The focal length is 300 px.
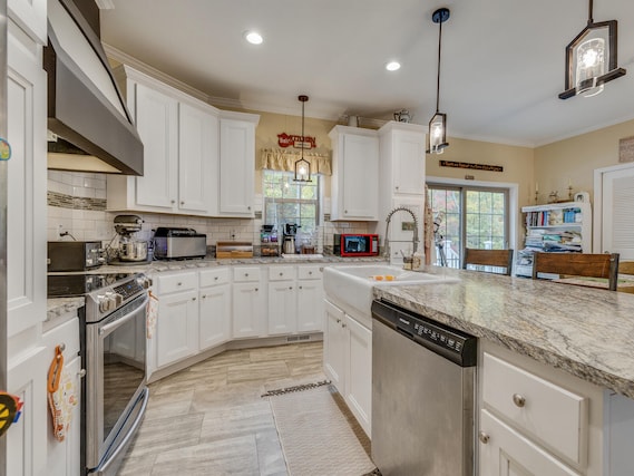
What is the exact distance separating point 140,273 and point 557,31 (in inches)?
140

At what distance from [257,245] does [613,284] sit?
317 centimetres

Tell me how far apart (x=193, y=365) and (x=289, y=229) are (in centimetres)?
176

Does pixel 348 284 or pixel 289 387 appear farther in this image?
pixel 289 387

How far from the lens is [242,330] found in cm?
305

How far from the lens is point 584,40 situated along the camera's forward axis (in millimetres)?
1150

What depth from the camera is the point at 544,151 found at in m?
4.82

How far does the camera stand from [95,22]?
6.41 ft

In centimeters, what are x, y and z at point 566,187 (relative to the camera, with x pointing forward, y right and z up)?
(444, 390, 78)

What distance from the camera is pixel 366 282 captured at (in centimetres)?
149

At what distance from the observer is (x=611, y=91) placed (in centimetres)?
316

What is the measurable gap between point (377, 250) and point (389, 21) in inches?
94.3

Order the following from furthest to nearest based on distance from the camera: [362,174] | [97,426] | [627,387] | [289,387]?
[362,174]
[289,387]
[97,426]
[627,387]

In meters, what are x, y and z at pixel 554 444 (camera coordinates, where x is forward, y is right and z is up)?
(0.64, 0.54, -0.47)

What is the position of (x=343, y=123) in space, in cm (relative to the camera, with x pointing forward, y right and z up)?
(398, 37, 155)

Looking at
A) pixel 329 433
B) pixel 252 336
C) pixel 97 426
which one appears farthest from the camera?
pixel 252 336

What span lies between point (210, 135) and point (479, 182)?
160 inches

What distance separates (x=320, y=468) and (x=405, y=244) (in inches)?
101

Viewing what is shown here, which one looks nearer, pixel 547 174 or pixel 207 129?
pixel 207 129

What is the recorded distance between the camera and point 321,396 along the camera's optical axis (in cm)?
221

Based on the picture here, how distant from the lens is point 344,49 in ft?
8.38

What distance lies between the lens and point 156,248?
9.31ft

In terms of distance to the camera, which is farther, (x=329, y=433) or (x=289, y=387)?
(x=289, y=387)
